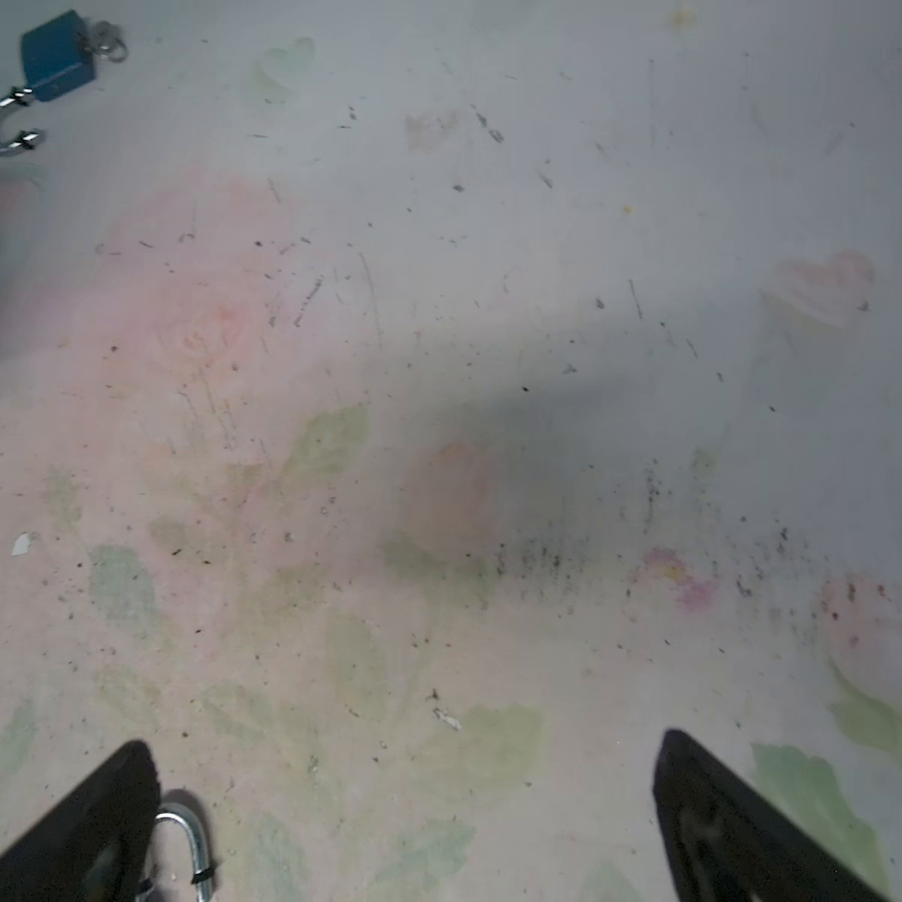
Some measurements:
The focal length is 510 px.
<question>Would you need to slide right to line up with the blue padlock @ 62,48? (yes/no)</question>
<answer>no</answer>
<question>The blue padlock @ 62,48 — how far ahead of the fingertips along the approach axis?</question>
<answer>33.3 centimeters</answer>
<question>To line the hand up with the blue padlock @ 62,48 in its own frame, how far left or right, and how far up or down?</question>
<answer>20.4 centimeters left, then 16.6 centimeters up</answer>
